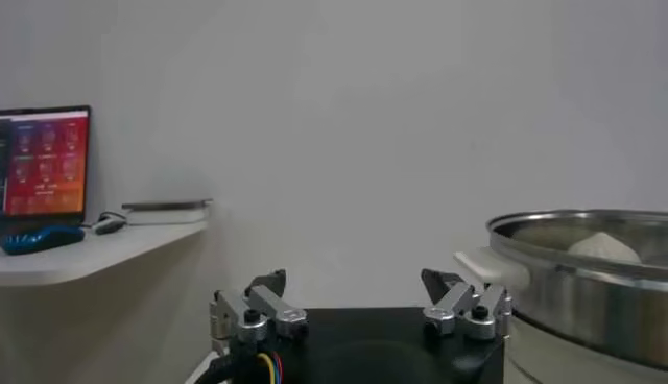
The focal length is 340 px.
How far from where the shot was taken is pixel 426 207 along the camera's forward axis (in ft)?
2.164

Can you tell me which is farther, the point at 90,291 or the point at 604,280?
the point at 90,291

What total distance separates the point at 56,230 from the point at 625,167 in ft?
3.060

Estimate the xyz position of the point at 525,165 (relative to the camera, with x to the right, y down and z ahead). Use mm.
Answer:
(352, -56, 636)

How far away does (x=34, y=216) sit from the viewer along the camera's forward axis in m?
0.667

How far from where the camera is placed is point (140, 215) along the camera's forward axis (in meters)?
0.631

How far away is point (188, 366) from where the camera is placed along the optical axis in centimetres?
73.9

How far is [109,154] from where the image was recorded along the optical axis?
2.300 ft

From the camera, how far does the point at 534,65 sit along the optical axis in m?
0.619

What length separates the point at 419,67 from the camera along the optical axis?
2.090ft

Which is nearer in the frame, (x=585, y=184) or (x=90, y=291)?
(x=585, y=184)

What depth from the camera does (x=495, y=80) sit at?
0.627 metres

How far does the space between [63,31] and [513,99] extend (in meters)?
0.895

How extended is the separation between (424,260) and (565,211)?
0.886ft

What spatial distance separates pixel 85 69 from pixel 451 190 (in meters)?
0.773

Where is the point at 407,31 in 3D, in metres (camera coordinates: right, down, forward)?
(0.131, -0.303, 0.633)

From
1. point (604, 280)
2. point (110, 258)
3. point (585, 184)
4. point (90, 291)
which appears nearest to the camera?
point (604, 280)

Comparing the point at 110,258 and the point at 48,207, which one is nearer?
the point at 110,258

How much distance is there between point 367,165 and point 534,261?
0.404m

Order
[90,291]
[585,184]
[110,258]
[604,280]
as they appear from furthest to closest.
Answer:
[90,291] > [585,184] > [110,258] > [604,280]

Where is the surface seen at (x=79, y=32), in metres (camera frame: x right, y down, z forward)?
(-0.520, -0.327, 0.685)

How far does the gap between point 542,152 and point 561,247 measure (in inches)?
9.31

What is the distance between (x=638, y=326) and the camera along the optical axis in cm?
23.6
